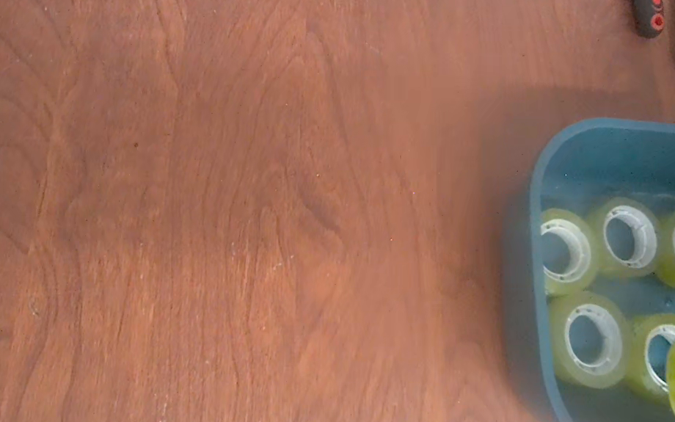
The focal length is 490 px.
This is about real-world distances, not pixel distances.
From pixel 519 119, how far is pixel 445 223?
3.49 inches

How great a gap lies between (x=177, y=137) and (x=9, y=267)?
0.348 ft

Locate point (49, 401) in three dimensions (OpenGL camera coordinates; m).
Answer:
(-0.143, -0.087, -0.266)

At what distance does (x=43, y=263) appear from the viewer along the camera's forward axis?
27.9 centimetres

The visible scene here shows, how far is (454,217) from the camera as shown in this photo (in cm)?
30.5

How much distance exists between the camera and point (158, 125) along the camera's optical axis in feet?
0.99

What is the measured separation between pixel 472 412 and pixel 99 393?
198 mm

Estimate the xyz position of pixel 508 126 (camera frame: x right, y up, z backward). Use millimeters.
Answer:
(115, 54, -322)

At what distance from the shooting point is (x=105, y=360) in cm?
27.2

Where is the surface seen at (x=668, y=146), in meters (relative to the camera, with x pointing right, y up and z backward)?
(0.195, 0.036, -0.274)

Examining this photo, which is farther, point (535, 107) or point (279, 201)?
point (535, 107)

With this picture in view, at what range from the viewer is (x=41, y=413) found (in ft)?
0.87

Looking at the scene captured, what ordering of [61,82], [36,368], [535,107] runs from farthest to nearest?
[535,107], [61,82], [36,368]

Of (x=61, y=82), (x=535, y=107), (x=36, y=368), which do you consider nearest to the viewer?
(x=36, y=368)

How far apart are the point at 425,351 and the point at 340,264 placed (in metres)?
0.07

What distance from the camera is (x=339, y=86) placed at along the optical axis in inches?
12.48

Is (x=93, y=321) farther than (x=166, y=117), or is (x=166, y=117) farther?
(x=166, y=117)

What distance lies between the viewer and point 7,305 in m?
0.27

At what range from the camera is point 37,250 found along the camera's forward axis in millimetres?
281

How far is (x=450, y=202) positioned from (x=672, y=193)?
15.5cm

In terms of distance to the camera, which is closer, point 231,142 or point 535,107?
point 231,142

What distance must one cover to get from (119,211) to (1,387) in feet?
0.31

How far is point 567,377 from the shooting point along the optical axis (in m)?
0.28
